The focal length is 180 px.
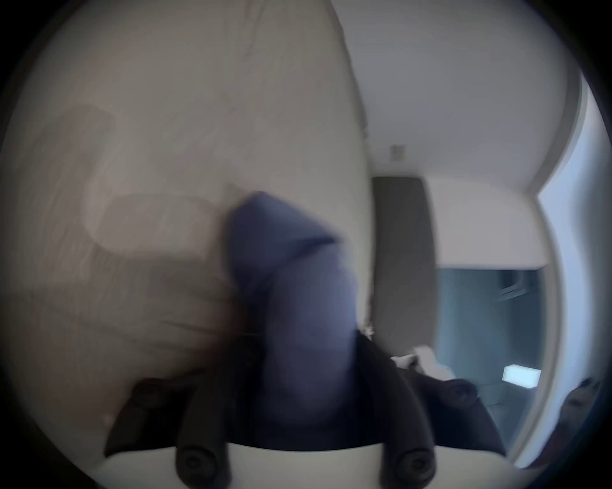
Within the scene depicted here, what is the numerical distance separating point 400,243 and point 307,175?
4.057 feet

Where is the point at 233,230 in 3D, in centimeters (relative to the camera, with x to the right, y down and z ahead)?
(-3.6, -0.7, 8.5)

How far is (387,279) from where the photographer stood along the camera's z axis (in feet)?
3.70

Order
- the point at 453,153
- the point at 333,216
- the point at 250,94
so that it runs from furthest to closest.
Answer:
1. the point at 453,153
2. the point at 333,216
3. the point at 250,94

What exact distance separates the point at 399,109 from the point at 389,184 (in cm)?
67.1

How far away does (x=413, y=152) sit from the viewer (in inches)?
46.08

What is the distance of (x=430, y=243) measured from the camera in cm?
112.3

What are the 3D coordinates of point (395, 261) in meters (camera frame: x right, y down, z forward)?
(0.621, 0.115, 1.159)

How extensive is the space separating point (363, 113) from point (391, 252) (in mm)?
943

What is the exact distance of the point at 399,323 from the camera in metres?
0.99

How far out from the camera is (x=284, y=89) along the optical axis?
109 mm

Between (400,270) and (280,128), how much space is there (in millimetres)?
1235

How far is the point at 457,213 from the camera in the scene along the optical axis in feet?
3.86

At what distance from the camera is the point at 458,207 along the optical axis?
46.89 inches

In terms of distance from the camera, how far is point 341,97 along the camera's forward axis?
29.7 cm

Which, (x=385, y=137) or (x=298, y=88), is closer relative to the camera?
(x=298, y=88)

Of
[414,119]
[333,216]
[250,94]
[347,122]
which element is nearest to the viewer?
[250,94]

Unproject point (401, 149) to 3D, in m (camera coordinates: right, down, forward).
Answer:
(0.762, -0.769, 1.191)

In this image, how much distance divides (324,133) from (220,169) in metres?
0.19

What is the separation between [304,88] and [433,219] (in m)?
1.47

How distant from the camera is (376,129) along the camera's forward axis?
3.591 ft

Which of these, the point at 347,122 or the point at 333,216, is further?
the point at 347,122

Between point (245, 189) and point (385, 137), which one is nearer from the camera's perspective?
point (245, 189)
